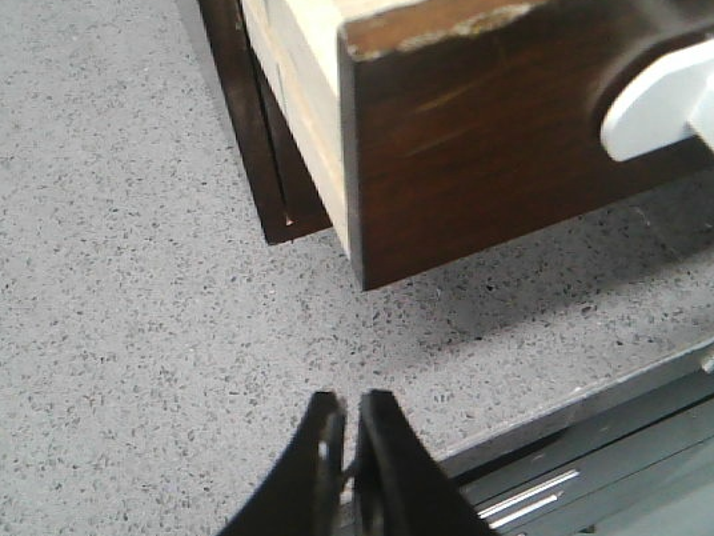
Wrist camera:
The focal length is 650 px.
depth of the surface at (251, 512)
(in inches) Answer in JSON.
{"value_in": 3.0}
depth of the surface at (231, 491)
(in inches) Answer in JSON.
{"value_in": 10.2}
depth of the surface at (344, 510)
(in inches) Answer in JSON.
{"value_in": 4.1}
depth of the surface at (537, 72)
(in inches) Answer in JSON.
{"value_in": 4.7}
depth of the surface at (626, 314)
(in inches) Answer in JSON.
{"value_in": 11.4}
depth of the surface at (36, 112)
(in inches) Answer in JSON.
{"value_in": 14.8}
